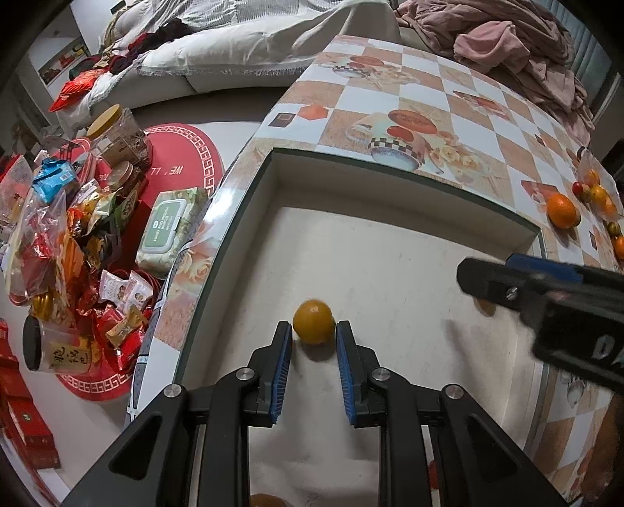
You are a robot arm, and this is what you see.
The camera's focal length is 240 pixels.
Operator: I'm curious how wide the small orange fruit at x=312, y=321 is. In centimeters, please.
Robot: around 2.0 cm
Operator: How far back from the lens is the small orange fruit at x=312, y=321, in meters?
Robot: around 0.114 m
